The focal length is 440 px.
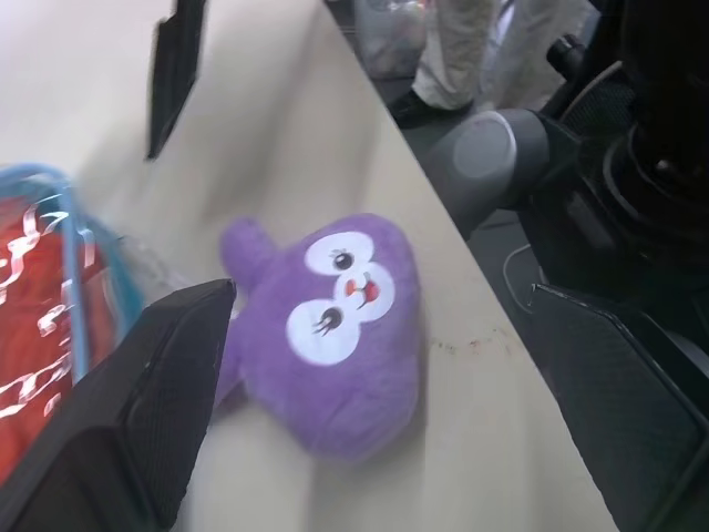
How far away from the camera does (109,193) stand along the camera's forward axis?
22.6cm

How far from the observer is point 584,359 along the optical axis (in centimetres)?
8.0

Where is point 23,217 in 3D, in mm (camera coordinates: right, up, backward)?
(-135, 21, -177)

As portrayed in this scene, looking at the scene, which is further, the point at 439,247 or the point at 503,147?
the point at 503,147

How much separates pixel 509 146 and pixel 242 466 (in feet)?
1.125

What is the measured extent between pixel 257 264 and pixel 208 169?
7.5cm

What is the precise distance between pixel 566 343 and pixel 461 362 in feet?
0.309

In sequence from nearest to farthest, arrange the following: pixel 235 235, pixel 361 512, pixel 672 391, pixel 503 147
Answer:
1. pixel 672 391
2. pixel 361 512
3. pixel 235 235
4. pixel 503 147

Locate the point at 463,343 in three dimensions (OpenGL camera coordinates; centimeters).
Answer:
(4.6, -3.1, -18.2)

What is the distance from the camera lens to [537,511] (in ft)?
0.498

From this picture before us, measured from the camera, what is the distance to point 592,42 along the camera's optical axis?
486mm

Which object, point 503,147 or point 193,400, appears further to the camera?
point 503,147

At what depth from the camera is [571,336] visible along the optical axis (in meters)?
0.084

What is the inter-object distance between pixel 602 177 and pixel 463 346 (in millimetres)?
215

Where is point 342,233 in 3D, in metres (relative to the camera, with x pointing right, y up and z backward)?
(-0.004, 0.014, -0.179)

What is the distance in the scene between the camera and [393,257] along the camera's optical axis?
173mm

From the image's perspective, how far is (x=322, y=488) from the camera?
155 mm

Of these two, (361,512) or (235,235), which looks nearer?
(361,512)

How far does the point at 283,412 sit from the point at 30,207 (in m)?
0.136

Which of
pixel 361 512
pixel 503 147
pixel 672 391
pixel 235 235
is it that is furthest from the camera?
pixel 503 147

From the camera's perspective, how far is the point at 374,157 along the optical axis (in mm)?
236

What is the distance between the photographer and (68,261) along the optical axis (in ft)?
0.542

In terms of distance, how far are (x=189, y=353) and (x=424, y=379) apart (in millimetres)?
117
